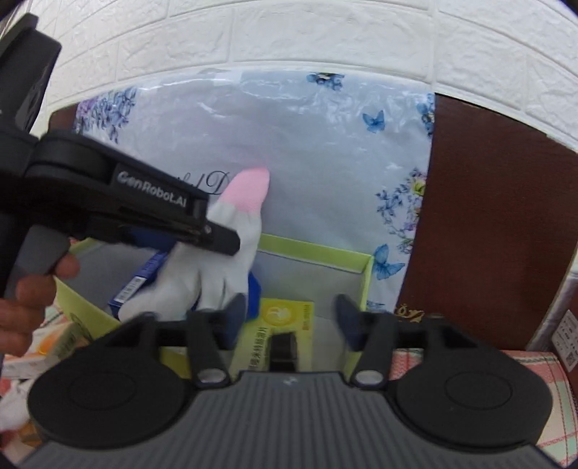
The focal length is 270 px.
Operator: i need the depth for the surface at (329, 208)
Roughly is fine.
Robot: Roughly 0.24 m from the viewpoint.
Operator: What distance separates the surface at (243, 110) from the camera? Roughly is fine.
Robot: About 0.23 m from the camera.
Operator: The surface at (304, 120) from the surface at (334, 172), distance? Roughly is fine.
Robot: It's about 0.05 m.
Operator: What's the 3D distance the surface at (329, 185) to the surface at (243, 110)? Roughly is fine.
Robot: About 0.11 m, straight-line.
